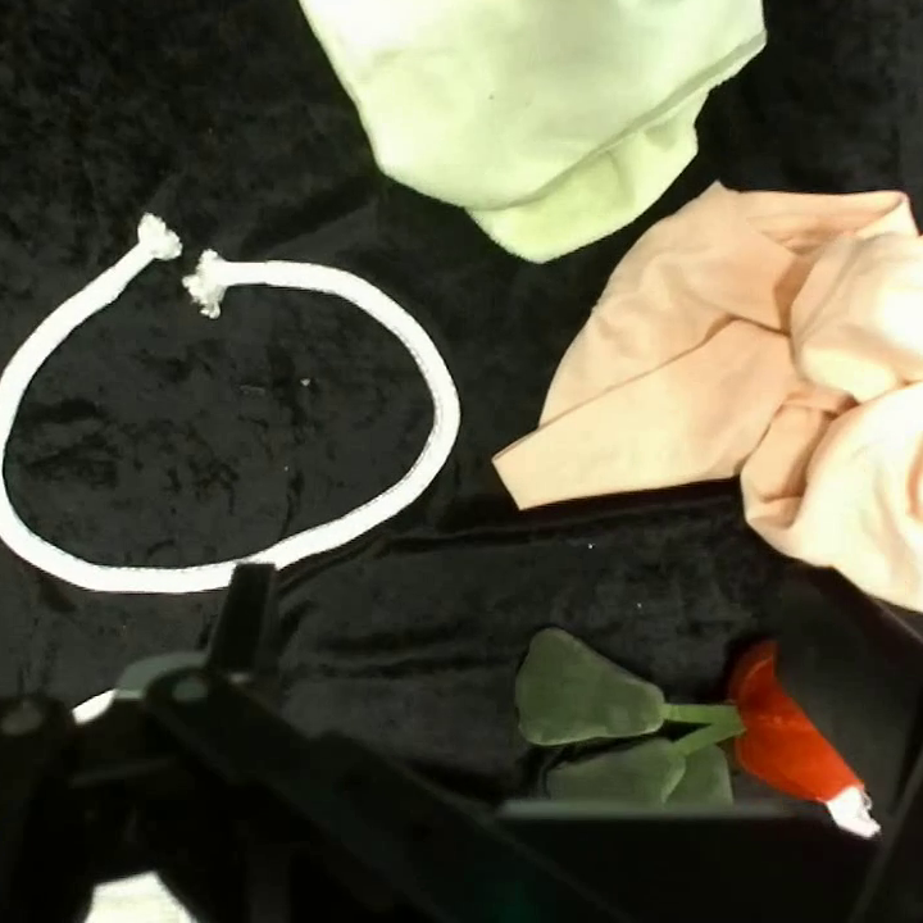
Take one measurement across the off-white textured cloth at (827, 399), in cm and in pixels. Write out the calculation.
Physical size ≈ 19.4 cm
Endpoints: (788, 552), (882, 193)
Size in the image = √((882 - 788)² + (552 - 193)²) = 371 px
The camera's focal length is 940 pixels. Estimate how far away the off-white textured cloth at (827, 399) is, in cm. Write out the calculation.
Depth = focal length · physical size / size in the image = 940 · 19.4 / 371 = 49.2 cm
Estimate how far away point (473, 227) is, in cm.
50.8
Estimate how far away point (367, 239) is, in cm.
50.9
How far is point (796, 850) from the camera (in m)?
0.09
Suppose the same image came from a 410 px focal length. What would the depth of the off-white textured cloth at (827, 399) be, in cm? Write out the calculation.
Depth = focal length · physical size / size in the image = 410 · 19.4 / 371 = 21.4 cm
